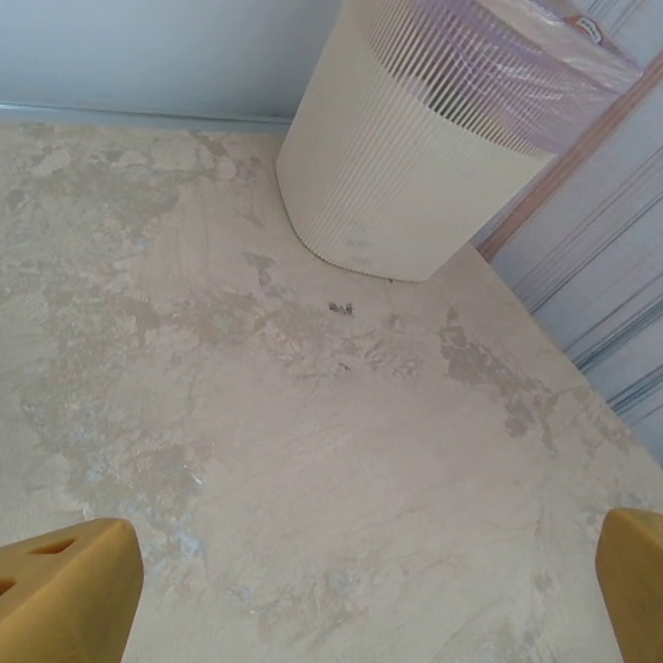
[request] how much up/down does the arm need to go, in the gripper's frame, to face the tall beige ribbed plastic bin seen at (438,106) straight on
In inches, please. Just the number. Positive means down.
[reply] -1.7
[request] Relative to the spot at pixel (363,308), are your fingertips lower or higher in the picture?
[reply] lower
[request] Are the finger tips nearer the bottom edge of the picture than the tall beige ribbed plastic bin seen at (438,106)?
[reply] yes
